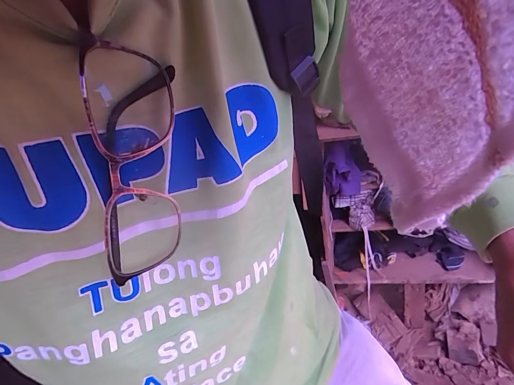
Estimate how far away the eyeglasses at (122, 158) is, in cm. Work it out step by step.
Edges: (94, 37), (124, 284)
Actual size ≈ 14.4 cm
Apparent size = √((124 - 94)² + (284 - 37)²) = 249 px
Focal length ≈ 320 px
Depth = focal length × actual size / apparent size = 320 × 14.4 / 249 = 18.5 cm
